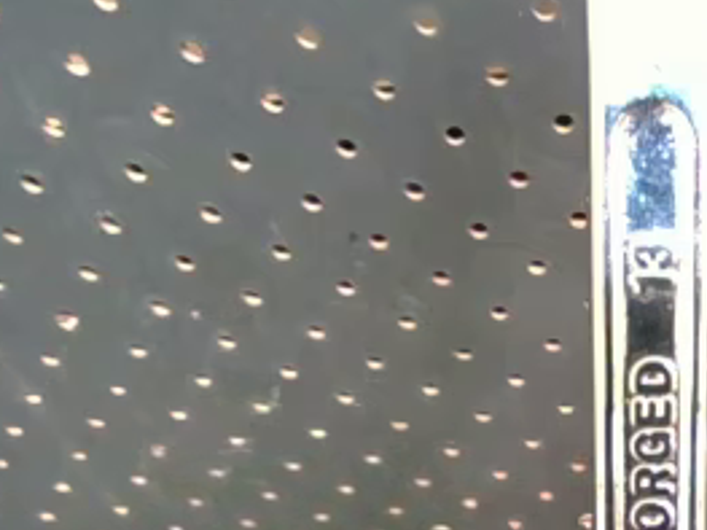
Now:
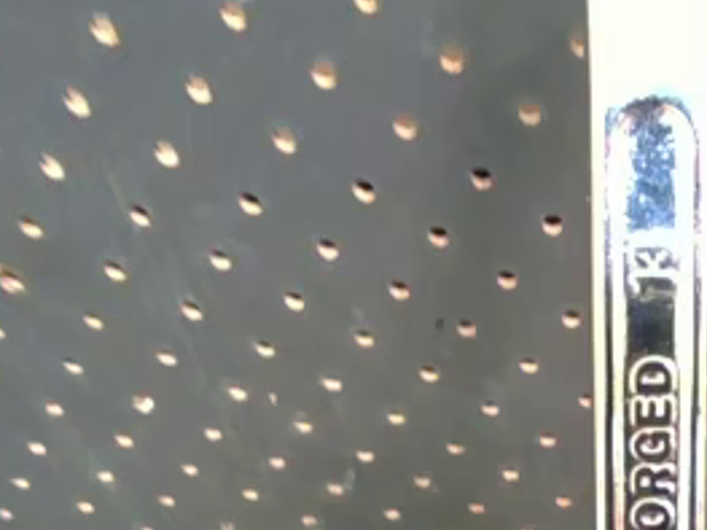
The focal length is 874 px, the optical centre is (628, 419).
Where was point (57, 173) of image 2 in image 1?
out of view
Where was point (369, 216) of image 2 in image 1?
[278, 128]
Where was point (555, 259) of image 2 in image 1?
[459, 171]
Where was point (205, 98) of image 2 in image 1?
[112, 8]
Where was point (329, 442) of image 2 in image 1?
[252, 359]
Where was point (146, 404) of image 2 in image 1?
[71, 323]
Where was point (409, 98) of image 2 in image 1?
[310, 9]
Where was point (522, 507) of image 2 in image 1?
[444, 423]
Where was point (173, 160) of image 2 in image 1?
[84, 71]
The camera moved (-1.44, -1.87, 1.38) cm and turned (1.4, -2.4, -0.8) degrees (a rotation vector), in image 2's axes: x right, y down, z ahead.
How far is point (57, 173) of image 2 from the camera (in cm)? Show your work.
Match in image 1: out of view, so can't triangulate
Depth ≈ 18.8 cm
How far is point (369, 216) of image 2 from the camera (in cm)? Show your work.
Match in image 1: (278, 128)
Lens distortion: small
Without the rotation = (278, 128) rotated by (-1.4, 2.4, 0.8) degrees = (326, 151)
Disparity in y = 151 - 216 = -65 px
Pixels from centre = 151 - 419 = -268 px
Depth = (focal length × move down - pixels from centre × move ahead) / disparity = (874 × (-1.87) - (-268) × 1.38) / (-65) = (-1634.38 - (-369.84)) / (-65) = -1264.54 / (-65) = 19.5 cm
